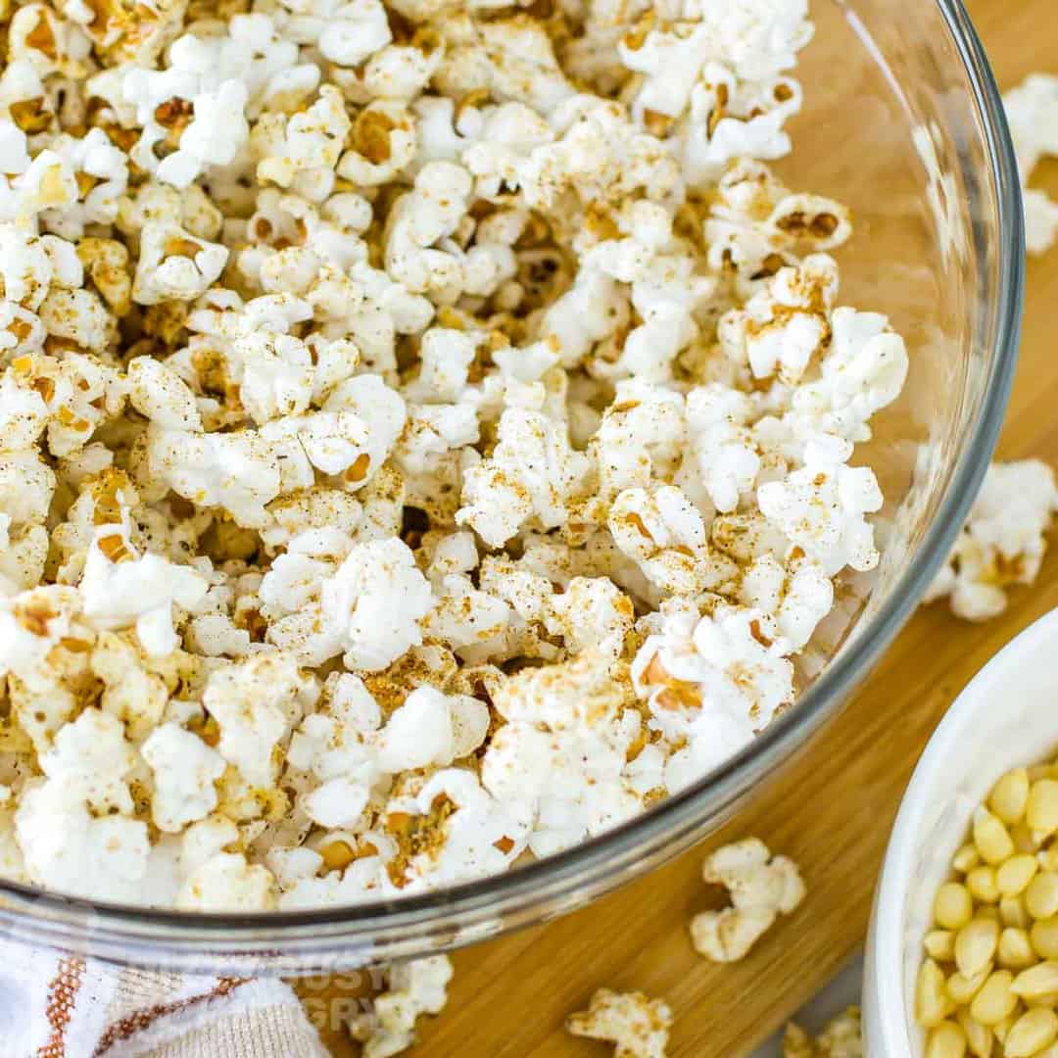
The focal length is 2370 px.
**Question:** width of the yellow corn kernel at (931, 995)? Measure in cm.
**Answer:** 0.6

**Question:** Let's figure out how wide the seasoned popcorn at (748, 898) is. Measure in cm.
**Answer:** 1.6

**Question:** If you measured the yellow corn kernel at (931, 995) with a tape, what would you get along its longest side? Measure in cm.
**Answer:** 1.2

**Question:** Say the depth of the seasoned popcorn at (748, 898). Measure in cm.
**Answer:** 43.7

